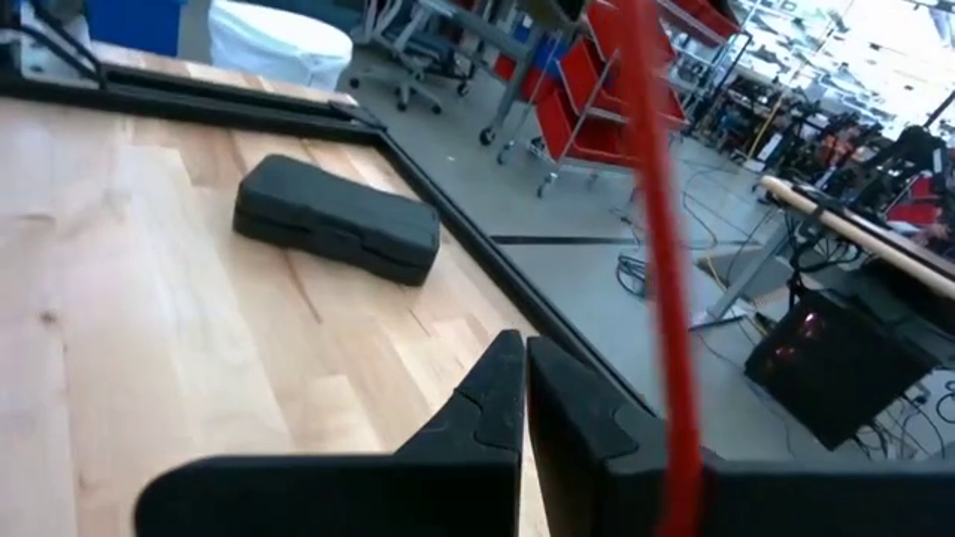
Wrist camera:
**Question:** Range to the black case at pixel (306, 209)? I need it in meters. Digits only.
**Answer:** 0.365

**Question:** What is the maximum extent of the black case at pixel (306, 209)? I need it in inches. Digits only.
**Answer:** 6.1

